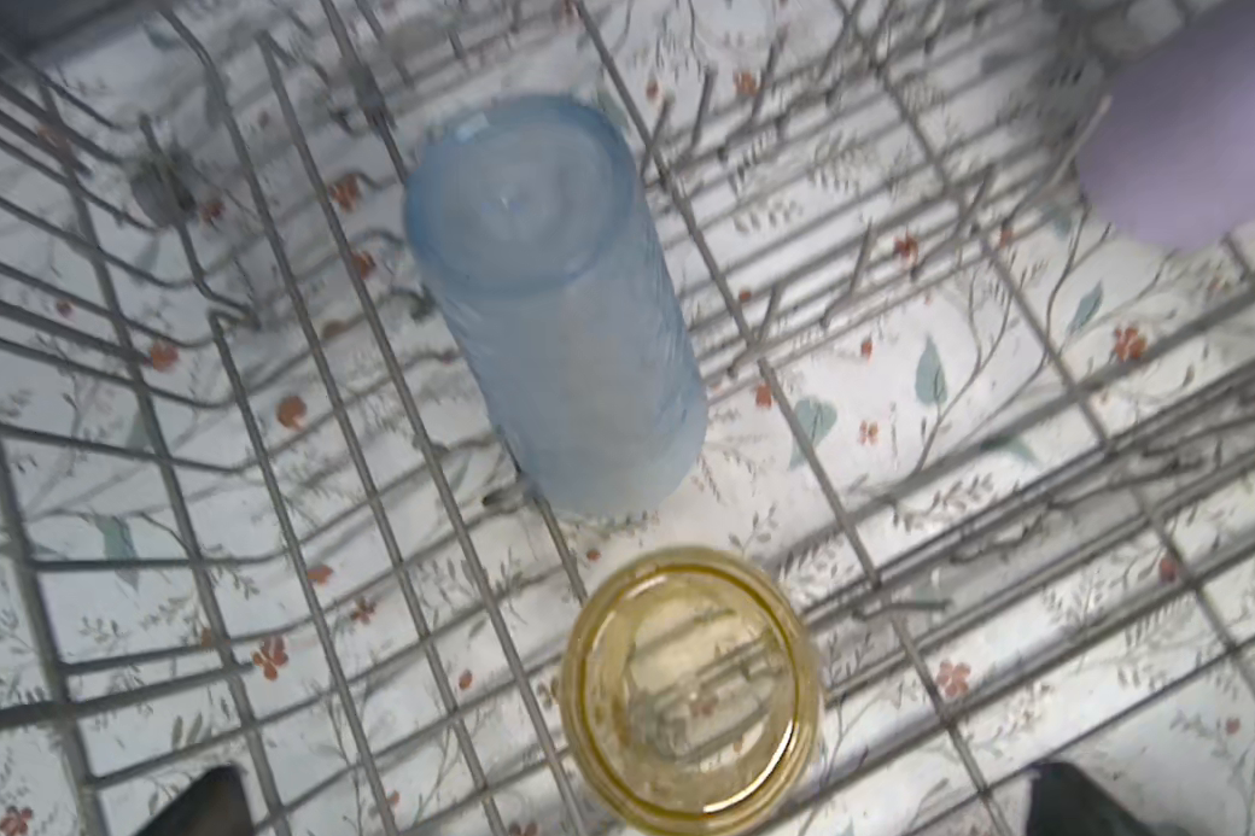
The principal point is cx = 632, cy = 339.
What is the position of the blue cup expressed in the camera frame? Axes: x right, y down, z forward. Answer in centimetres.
(-2.9, -3.1, 21.5)

